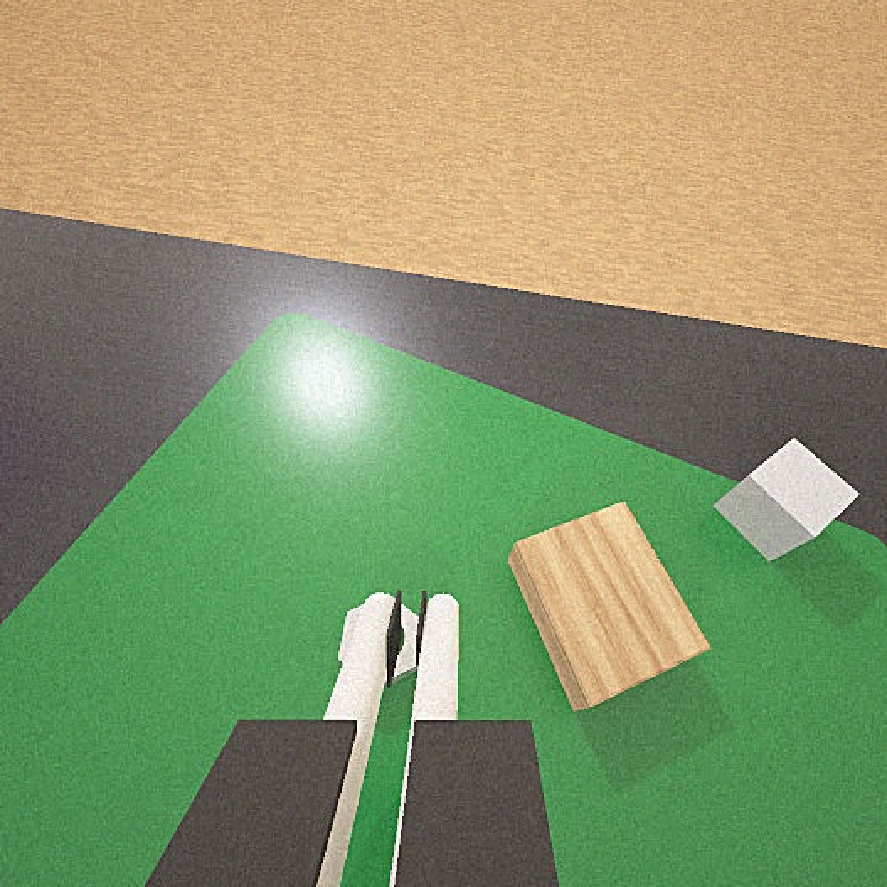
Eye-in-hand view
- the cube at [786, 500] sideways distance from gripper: right: 13 cm
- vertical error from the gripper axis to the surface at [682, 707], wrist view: down: 7 cm
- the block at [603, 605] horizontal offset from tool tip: right: 6 cm
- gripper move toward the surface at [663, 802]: right: 8 cm / down: 9 cm / forward: 3 cm
